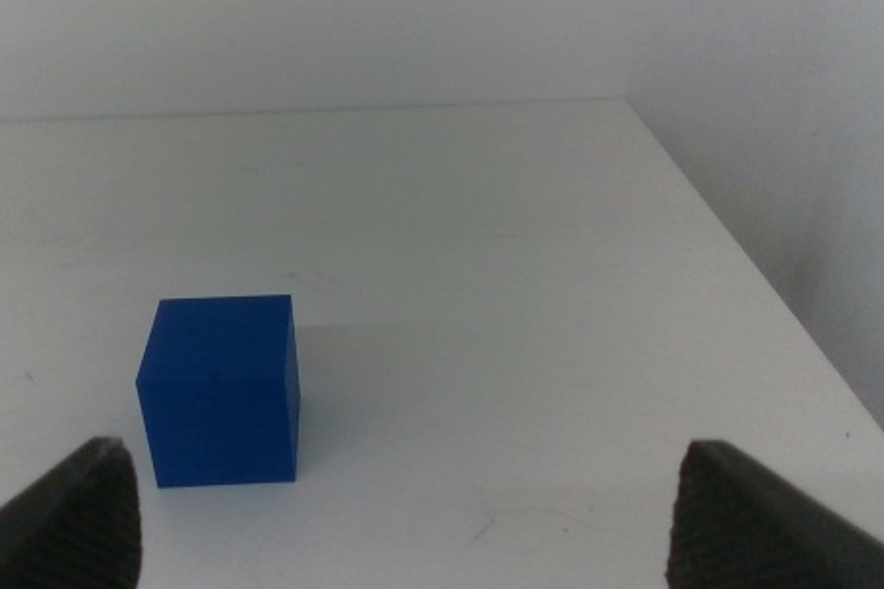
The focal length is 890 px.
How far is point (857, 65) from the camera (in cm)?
57.8
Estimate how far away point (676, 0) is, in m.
0.60
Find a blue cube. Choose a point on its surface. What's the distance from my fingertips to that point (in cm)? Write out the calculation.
Where the fingertips would meet: pixel (403, 505), depth ≈ 11.9 cm
Blue cube: pixel (219, 381), depth ≈ 29.6 cm
Forward = object depth - fingertip depth = 29.6 - 11.9 = 17.7 cm
Right of the fingertips ≈ -5.0 cm
Down from the fingertips ≈ 0.7 cm
Total distance = √(forward² + right² + down²) = √(17.7² + (-5.0)² + 0.7²) = 18.4 cm
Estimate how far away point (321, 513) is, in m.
0.31
